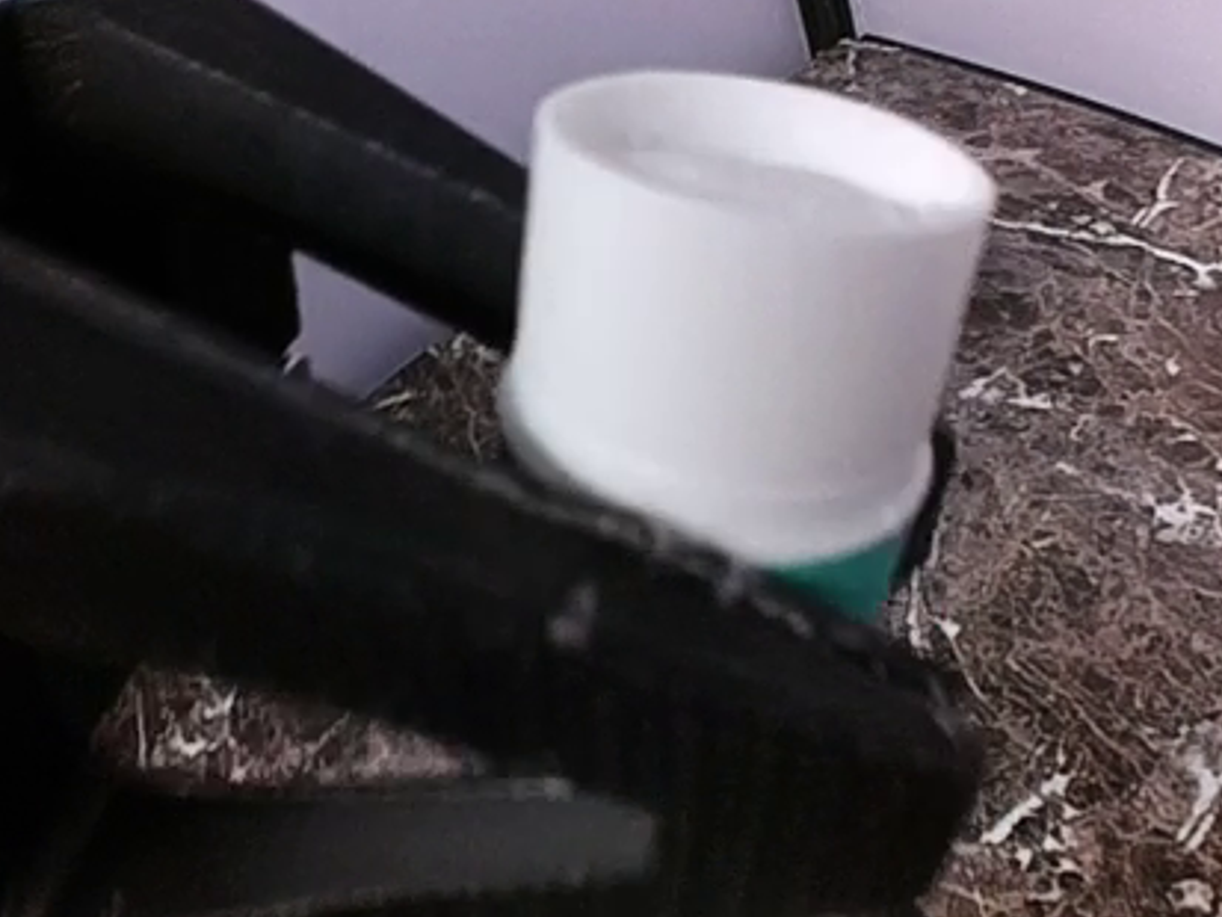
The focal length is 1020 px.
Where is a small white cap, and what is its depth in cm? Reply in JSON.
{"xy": [753, 249], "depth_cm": 4.0}
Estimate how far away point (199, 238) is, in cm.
8.0
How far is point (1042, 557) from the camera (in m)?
0.383
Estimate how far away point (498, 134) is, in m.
0.620
